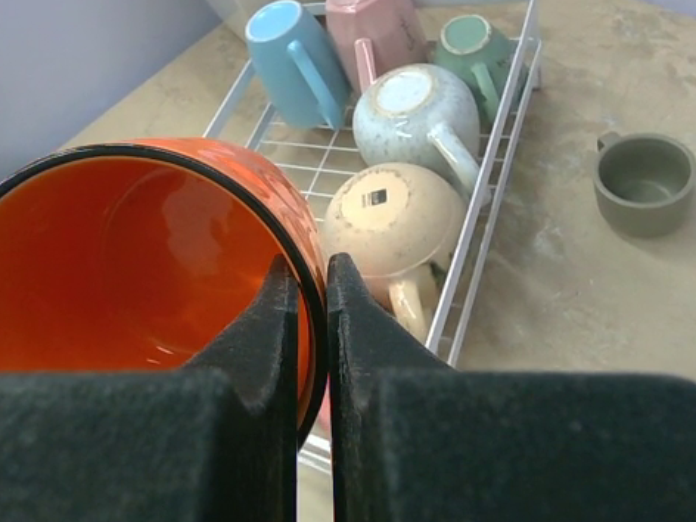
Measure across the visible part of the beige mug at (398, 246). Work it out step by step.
Physical size ≈ 8.7 cm
Edge pixels: (323, 222), (451, 264)
Apparent size = √((451 - 323)² + (264 - 222)²) = 135 px
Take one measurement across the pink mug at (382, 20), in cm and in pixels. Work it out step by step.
Physical size ≈ 7.3 cm
Edge pixels: (335, 41), (414, 7)
Apparent size = √((414 - 335)² + (41 - 7)²) = 86 px
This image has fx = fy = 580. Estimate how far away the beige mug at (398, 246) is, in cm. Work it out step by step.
Distance = focal length · physical size / apparent size = 580 · 8.7 / 135 = 37.4 cm
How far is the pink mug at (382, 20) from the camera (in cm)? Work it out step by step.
Distance = focal length · physical size / apparent size = 580 · 7.3 / 86 = 49.2 cm
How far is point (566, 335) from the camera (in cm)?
41.3
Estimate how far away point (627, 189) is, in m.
0.442
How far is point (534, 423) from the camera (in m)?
0.033
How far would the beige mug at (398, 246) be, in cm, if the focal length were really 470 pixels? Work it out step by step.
Distance = focal length · physical size / apparent size = 470 · 8.7 / 135 = 30.3 cm
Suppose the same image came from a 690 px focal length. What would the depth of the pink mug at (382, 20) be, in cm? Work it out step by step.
Distance = focal length · physical size / apparent size = 690 · 7.3 / 86 = 58.6 cm
